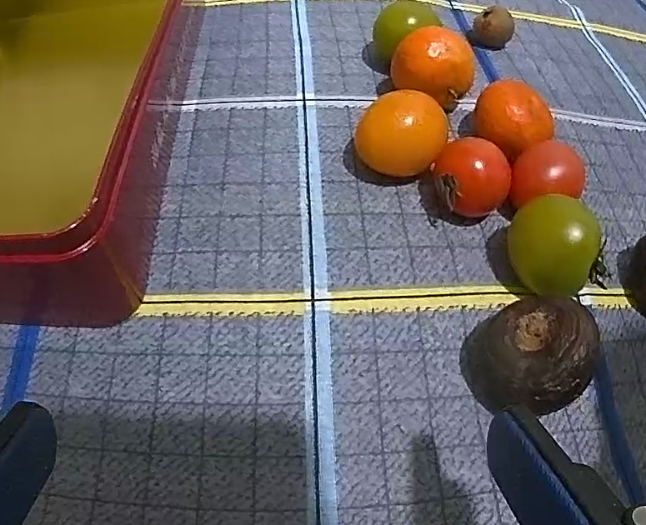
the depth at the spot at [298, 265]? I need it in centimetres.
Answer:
18.5 centimetres.
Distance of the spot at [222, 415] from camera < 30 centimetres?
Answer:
Yes.
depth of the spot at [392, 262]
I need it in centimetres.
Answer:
18.7 centimetres.
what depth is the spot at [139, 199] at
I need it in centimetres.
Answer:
16.6 centimetres.
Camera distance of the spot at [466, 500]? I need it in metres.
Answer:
0.137 metres.
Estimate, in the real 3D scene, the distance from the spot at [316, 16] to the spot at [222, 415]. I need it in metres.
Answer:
0.239 metres.
